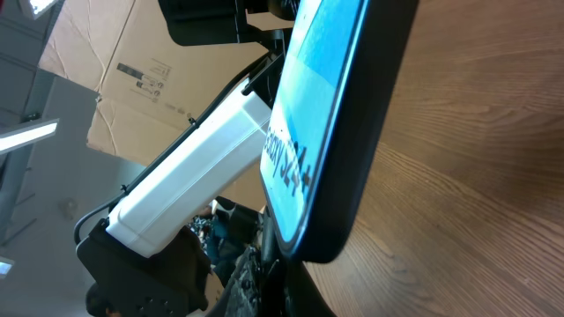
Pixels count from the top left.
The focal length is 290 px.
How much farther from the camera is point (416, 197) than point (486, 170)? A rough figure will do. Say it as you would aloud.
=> ten centimetres
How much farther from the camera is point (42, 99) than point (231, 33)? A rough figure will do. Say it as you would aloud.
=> three hundred twenty-eight centimetres
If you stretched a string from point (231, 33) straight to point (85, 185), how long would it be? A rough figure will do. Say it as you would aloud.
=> four hundred fifty centimetres
